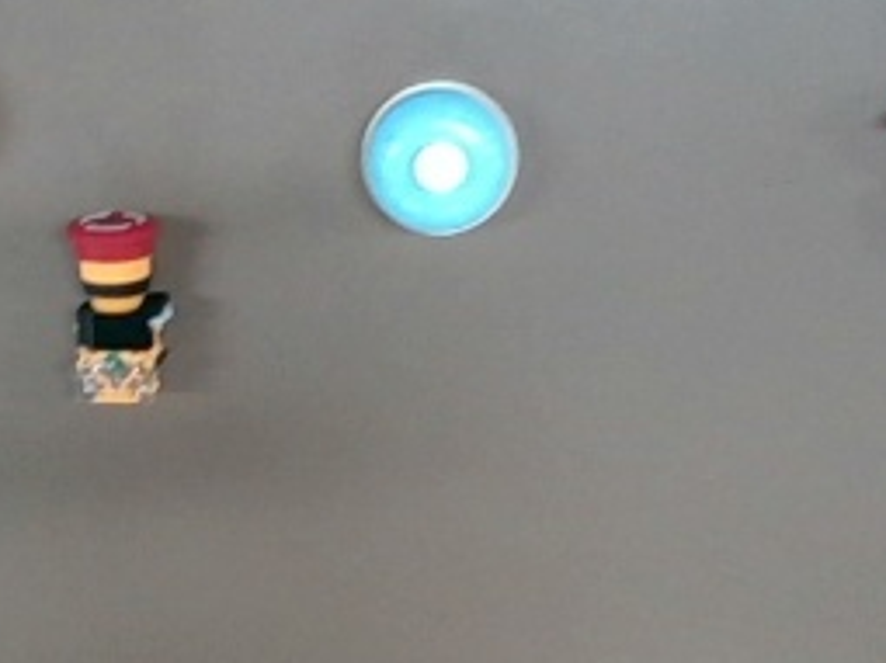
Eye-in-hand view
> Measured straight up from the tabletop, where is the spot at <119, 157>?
0.0 cm
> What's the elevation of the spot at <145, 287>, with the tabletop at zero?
1.8 cm
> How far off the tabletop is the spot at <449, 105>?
2.8 cm
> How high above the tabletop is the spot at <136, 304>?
2.5 cm
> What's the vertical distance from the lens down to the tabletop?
56.8 cm
